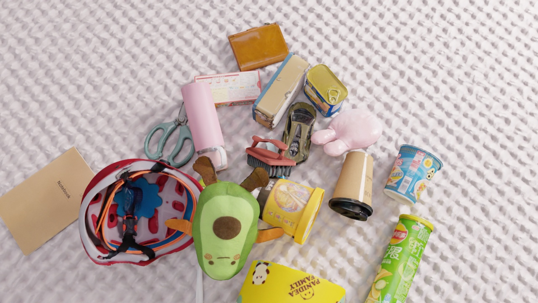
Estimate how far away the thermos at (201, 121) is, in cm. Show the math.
Opposite edges: (194, 82), (217, 171)
Real span across the line of sight ≈ 20.2 cm
Apparent span = sqrt((217 - 194)^2 + (171 - 82)^2) = 92 px
Focal length ≈ 390 px
Distance from the camera = focal length * real span / apparent span = 390 * 20.2 / 92 = 85.6 cm
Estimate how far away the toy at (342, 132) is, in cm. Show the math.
Opposite edges: (311, 141), (380, 122)
Real span across the line of sight ≈ 16.1 cm
Apparent span = sqrt((380 - 311)^2 + (141 - 122)^2) = 72 px
Distance from the camera = focal length * real span / apparent span = 390 * 16.1 / 72 = 87.2 cm
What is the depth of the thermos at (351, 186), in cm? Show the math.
Opposite edges: (352, 150), (352, 219)
Real span across the line of sight ≈ 14.6 cm
Apparent span = 219 - 150 = 69 px
Distance from the camera = focal length * real span / apparent span = 390 * 14.6 / 69 = 82.5 cm
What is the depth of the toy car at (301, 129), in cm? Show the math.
Opposite edges: (303, 102), (292, 160)
Real span across the line of sight ≈ 13.6 cm
Apparent span = sqrt((303 - 292)^2 + (160 - 102)^2) = 59 px
Distance from the camera = focal length * real span / apparent span = 390 * 13.6 / 59 = 89.9 cm
